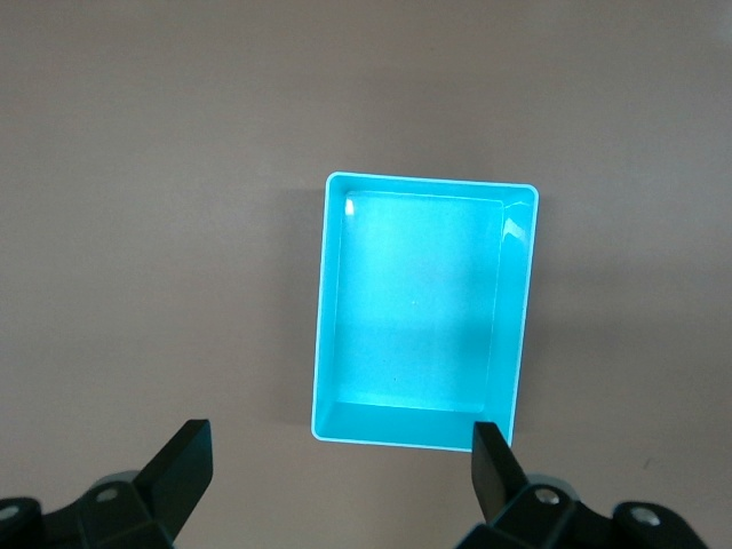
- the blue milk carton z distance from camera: No blue milk carton visible
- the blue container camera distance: 62.2 cm
